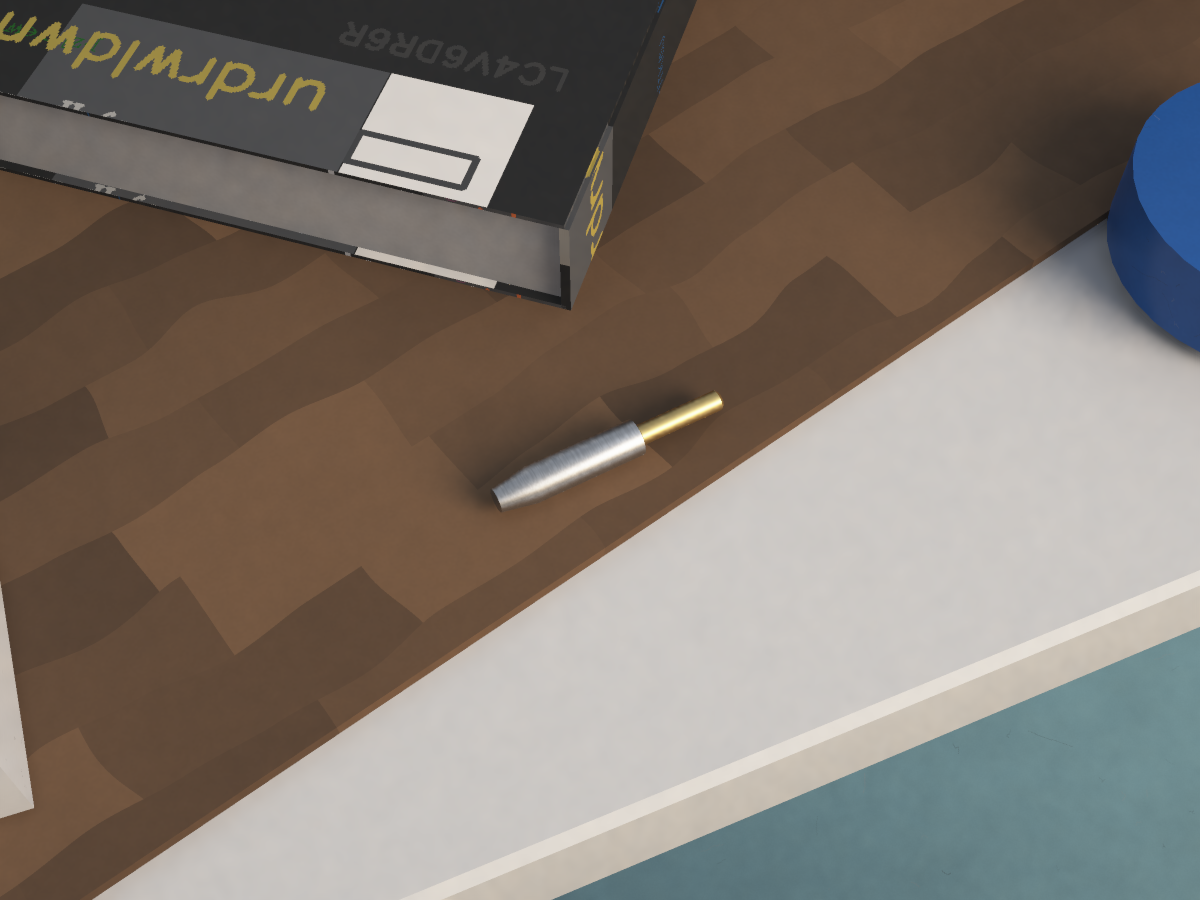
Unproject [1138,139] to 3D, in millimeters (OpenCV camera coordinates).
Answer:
(107, -62, 315)

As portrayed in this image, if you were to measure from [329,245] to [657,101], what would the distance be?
8.0 cm

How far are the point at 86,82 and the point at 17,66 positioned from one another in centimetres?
1.5

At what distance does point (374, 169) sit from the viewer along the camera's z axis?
302 millimetres

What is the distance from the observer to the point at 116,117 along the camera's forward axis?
1.015ft

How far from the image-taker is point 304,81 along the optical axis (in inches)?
12.40

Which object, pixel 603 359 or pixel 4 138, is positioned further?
pixel 4 138

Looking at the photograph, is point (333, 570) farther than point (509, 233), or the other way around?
point (509, 233)

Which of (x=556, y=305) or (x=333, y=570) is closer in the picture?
(x=333, y=570)

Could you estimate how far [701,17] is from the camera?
1.186 ft

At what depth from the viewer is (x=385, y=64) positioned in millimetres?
317

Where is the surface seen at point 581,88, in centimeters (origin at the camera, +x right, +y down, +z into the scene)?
(-0.4, -7.1, 31.4)

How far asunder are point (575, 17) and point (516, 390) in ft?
0.264

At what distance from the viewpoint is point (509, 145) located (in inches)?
12.03

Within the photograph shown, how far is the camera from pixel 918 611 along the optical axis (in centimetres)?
28.2

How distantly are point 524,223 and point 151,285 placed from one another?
7.8 centimetres

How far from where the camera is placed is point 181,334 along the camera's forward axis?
12.28 inches
